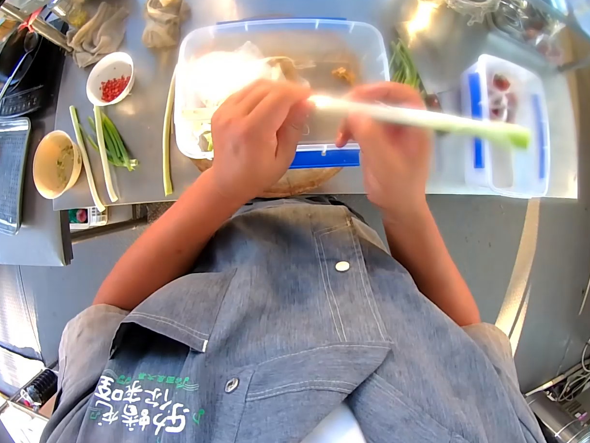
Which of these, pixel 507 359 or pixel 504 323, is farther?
pixel 504 323

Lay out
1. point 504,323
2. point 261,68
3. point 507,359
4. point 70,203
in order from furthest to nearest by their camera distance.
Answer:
point 504,323 → point 70,203 → point 261,68 → point 507,359

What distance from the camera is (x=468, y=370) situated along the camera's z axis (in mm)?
206

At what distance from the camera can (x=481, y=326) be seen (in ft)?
1.002

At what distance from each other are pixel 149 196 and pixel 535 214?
2.156 metres

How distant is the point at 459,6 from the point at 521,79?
26.9 cm

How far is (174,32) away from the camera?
24.51 inches

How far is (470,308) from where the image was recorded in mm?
346

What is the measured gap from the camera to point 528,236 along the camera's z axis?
1.543m

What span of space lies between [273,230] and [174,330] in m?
0.169

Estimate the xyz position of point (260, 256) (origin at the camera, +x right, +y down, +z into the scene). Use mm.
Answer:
(-34, 34, 293)

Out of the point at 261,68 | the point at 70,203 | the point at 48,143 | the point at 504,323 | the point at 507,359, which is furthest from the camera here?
the point at 504,323

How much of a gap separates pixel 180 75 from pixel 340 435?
0.554m

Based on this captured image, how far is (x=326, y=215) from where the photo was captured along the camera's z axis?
339mm

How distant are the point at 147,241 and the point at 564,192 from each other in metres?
1.177

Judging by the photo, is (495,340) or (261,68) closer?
(495,340)

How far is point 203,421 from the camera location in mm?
164

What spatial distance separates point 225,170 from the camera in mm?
280

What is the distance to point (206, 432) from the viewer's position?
15.8 centimetres

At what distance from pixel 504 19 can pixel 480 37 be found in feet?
0.384

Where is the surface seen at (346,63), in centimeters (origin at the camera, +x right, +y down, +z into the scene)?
(10.9, -34.4, 57.6)

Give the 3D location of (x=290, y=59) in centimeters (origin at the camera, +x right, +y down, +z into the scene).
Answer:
(-1.1, -33.2, 54.8)

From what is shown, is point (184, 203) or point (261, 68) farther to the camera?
point (261, 68)
